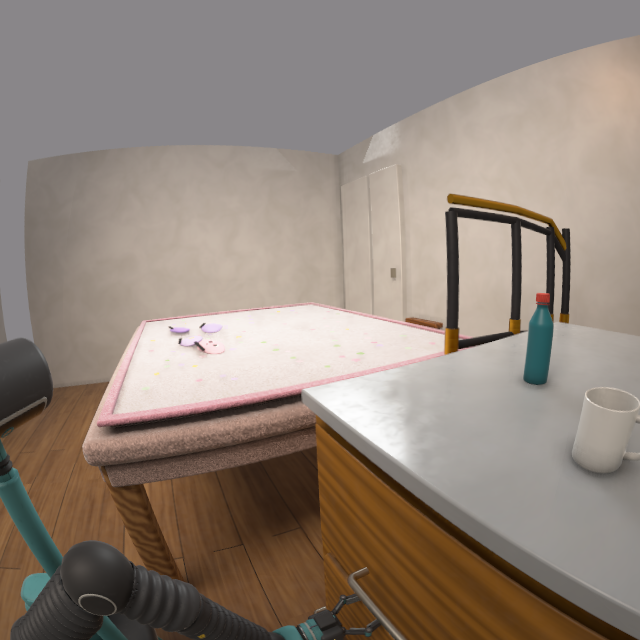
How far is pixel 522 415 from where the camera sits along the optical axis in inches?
19.35

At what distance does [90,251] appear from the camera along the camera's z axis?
2.973 metres

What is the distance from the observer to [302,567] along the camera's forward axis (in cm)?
106.4

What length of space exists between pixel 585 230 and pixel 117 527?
3.166 meters

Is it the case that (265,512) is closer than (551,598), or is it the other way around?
(551,598)

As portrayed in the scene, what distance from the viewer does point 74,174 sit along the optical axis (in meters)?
2.723

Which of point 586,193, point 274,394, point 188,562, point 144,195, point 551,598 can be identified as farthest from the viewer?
point 144,195

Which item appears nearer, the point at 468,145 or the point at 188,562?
the point at 188,562

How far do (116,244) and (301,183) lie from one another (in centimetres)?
239.7

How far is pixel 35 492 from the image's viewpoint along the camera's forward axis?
1242 mm

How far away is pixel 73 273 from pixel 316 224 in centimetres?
306.5

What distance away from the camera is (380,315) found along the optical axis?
12.002 ft

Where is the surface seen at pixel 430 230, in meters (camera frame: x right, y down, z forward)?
(1.038, -0.841, 2.884)

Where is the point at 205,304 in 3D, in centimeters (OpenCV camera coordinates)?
(-133.9, -18.1, 367.3)

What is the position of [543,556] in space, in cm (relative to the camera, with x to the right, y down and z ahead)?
(21.4, 22.7, 20.3)

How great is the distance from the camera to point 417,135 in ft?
9.149

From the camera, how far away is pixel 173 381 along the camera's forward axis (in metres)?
1.061

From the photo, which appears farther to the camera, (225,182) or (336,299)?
(336,299)

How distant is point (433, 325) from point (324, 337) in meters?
1.579

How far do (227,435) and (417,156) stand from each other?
9.982ft

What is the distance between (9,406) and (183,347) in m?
1.319

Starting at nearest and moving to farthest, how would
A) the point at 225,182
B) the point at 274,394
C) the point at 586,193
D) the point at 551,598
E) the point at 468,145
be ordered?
the point at 551,598 → the point at 274,394 → the point at 586,193 → the point at 468,145 → the point at 225,182

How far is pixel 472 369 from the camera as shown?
75.5 centimetres
